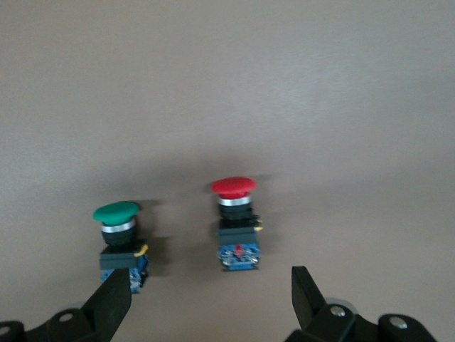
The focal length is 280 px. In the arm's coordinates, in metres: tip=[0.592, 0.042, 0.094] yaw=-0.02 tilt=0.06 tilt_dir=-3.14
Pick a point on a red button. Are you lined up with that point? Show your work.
Red button: at (236, 227)
Going straight down, the gripper lands at: (220, 231)
Gap right in the picture ≈ 0.013 m
Gap up in the picture ≈ 0.003 m
Picture right, in the arm's axes = (cos(yaw), sin(yaw)) = (cos(-0.02), sin(-0.02)) = (1.000, -0.020)
Picture up, in the arm's axes = (-sin(yaw), cos(yaw)) = (0.020, 1.000)
Move = gap right × picture right + gap up × picture up = 0.013 × (1.000, -0.020) + 0.003 × (0.020, 1.000) = (0.013, 0.003) m
Goal = tip + move = (0.592, 0.042) + (0.013, 0.003) = (0.605, 0.045) m
Distance to move = √(0.013² + 0.003²) = 0.013 m
Lined up (within 0.02 m)? 0.013 < 0.02, so yes
